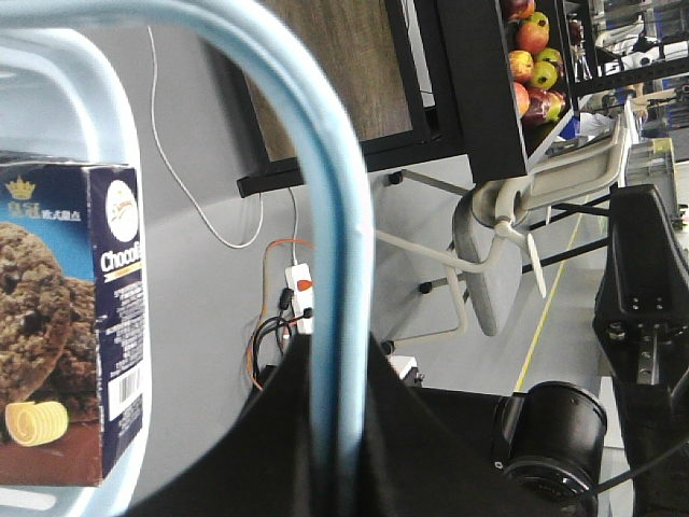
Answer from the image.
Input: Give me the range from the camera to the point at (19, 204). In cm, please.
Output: 19.9 cm
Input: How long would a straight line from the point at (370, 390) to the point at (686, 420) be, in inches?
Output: 12.4 in
